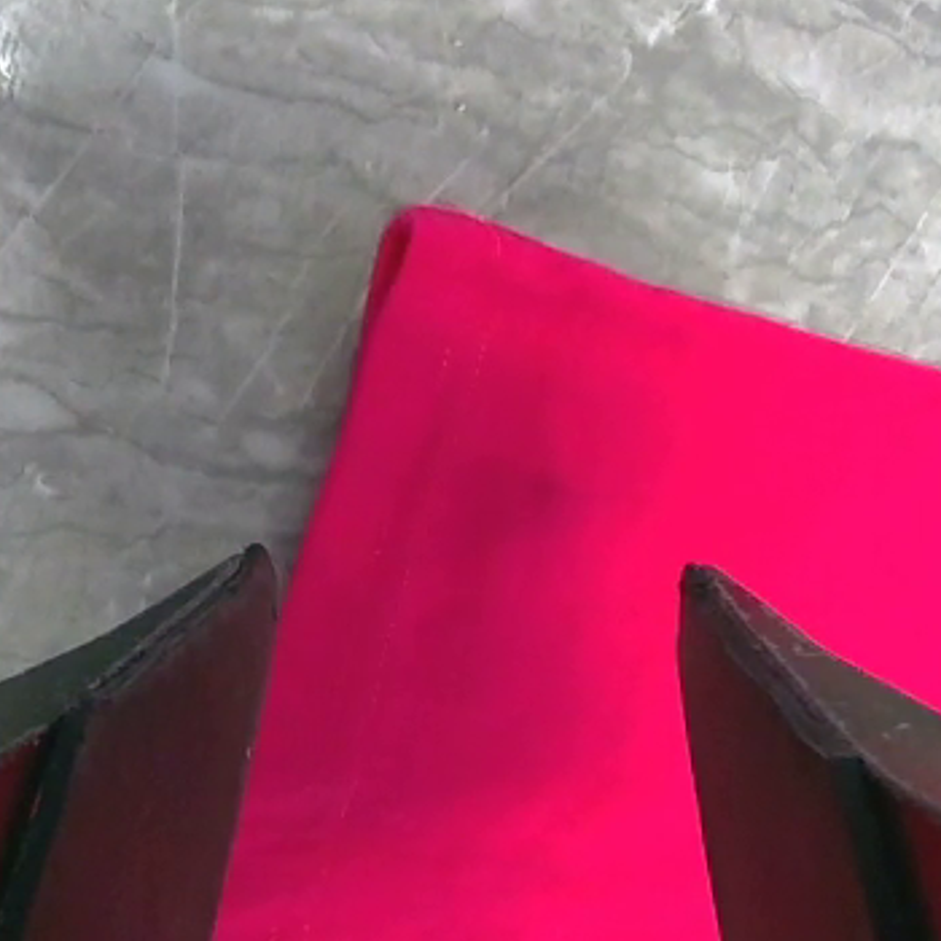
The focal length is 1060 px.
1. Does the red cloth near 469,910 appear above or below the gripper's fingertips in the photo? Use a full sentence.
The red cloth near 469,910 appears below the gripper's fingertips in the photo.
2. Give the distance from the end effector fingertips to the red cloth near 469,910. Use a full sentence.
The straight-line distance between the gripper tips and the red cloth near 469,910 is 4.0 inches.
